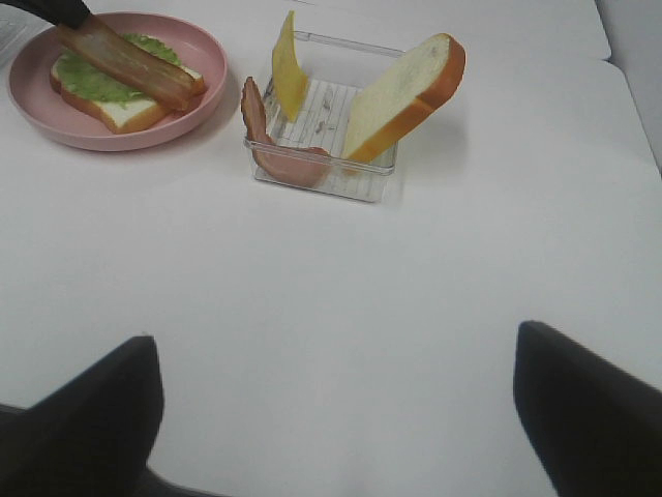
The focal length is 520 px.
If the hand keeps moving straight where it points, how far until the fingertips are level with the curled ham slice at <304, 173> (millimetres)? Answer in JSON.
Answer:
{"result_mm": 348}
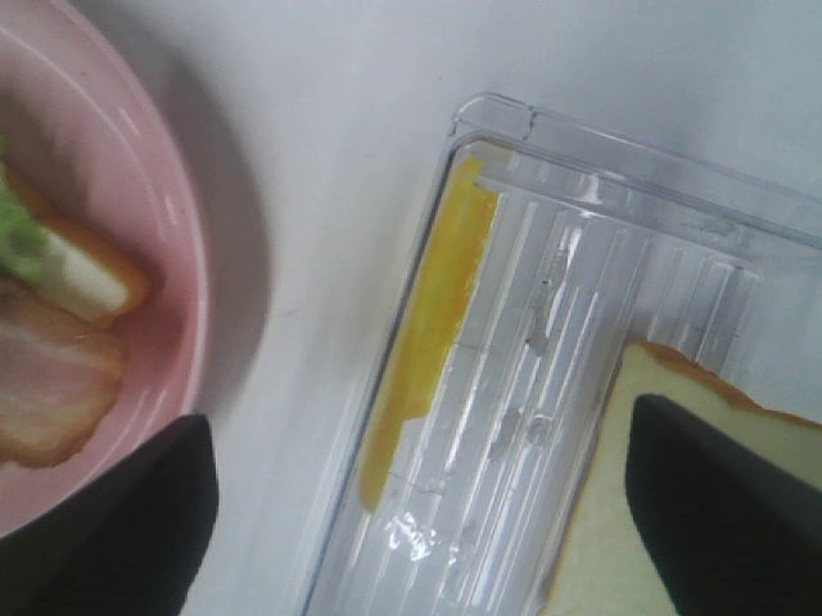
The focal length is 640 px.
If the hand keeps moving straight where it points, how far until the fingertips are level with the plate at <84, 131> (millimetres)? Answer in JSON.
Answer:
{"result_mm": 104}
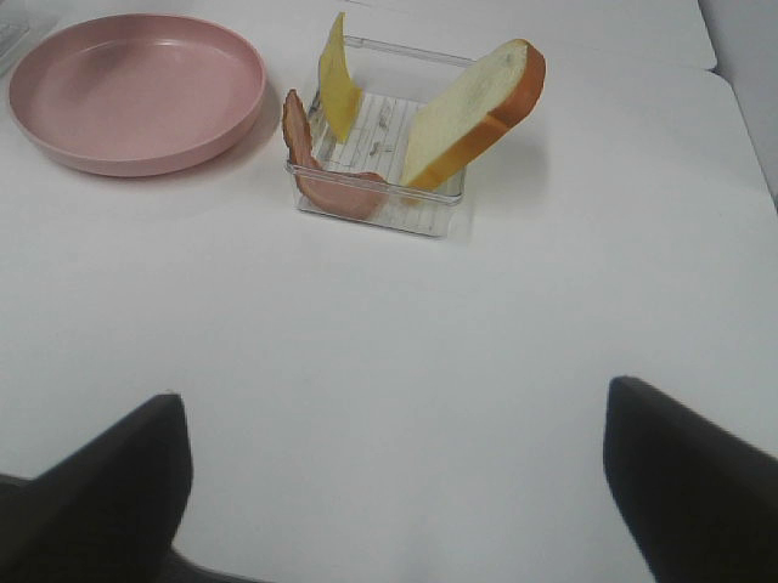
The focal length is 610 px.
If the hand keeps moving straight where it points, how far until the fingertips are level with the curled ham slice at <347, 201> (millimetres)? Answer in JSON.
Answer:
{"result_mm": 352}
